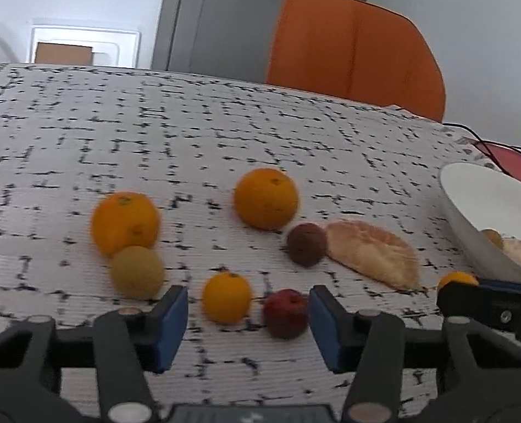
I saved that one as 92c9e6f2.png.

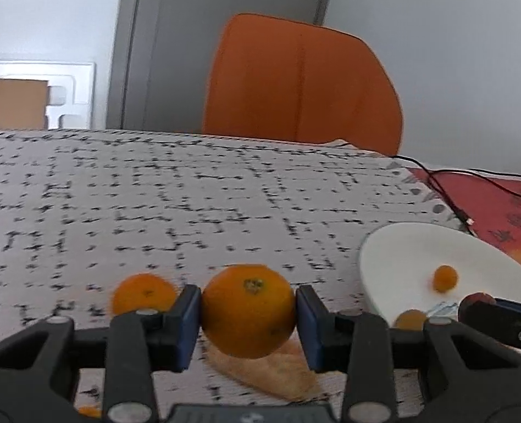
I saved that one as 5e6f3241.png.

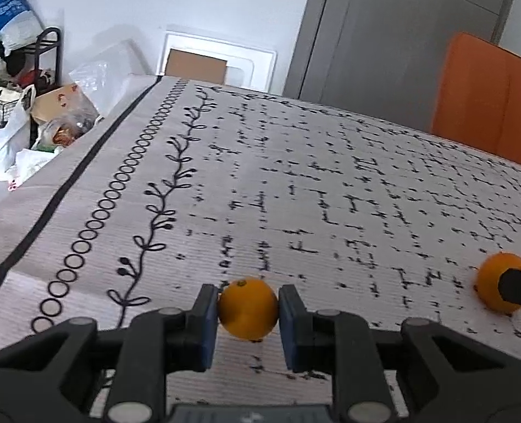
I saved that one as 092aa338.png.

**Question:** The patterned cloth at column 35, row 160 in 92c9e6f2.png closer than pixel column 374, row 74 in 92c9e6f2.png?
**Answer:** yes

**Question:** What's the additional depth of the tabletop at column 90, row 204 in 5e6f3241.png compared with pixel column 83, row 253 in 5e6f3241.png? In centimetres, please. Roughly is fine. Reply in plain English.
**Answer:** by 6 centimetres

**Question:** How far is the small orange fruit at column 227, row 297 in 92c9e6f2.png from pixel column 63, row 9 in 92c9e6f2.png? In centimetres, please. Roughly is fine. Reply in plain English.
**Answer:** roughly 164 centimetres

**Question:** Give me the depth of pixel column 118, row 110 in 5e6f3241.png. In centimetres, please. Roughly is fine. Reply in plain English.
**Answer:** The camera is 161 centimetres from pixel column 118, row 110 in 5e6f3241.png.

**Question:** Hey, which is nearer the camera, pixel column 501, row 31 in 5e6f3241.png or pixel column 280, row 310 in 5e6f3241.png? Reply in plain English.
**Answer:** Pixel column 280, row 310 in 5e6f3241.png is nearer the lens.

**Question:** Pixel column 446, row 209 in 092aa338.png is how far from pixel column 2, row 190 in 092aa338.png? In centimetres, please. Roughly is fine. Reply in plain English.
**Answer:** Close to 148 centimetres.

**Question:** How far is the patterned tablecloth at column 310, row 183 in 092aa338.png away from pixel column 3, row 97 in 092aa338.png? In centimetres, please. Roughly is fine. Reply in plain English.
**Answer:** Just about 140 centimetres.

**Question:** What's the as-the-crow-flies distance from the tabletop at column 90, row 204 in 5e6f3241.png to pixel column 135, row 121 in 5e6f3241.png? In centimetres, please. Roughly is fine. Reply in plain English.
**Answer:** The distance is about 143 centimetres.

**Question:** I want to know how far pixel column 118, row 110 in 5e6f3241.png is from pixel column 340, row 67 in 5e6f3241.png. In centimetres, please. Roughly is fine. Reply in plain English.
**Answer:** ~109 centimetres

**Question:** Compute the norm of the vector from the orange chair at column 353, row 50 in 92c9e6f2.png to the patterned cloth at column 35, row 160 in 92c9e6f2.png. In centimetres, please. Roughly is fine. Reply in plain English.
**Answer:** Approximately 75 centimetres.

